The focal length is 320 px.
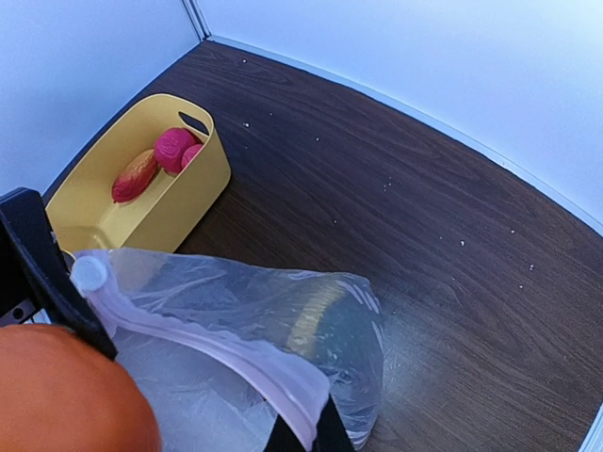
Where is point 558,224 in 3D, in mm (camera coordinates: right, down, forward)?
(389, 1, 387)

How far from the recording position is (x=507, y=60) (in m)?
0.33

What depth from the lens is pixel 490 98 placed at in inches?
15.62

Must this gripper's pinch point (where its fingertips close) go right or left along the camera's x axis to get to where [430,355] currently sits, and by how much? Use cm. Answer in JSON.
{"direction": "right", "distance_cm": 15.0}

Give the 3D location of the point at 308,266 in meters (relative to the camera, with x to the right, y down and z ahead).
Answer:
(0.003, 0.056, 0.425)

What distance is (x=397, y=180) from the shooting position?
0.46m

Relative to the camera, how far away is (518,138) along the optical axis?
409 millimetres

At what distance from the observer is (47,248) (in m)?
0.08

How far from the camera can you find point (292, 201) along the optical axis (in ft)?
1.54

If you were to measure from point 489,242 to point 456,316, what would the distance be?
0.12 meters

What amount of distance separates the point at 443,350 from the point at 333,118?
40.4cm

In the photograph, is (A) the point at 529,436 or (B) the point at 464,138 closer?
(A) the point at 529,436

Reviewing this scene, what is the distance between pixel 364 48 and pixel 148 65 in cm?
56.6

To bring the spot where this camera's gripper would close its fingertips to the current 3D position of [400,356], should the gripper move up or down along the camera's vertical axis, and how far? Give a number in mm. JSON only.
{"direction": "down", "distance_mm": 107}

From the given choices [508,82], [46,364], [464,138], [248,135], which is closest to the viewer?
[46,364]

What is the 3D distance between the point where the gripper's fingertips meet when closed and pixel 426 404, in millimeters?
318

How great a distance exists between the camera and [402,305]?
0.38 meters

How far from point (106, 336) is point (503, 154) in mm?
560

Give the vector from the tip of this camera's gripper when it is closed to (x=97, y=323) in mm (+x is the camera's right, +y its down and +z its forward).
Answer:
(-60, -27, -19)

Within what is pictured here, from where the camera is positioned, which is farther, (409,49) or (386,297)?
(409,49)

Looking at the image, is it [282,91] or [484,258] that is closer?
[484,258]

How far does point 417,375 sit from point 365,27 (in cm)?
51.8

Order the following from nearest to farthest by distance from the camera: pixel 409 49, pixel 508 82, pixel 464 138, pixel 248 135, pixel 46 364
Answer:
1. pixel 46 364
2. pixel 508 82
3. pixel 409 49
4. pixel 464 138
5. pixel 248 135

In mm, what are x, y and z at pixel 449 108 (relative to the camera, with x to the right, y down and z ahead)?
(236, -190, 466)

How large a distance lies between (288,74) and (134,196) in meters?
0.38

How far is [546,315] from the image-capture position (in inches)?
13.30

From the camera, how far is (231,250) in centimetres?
45.2
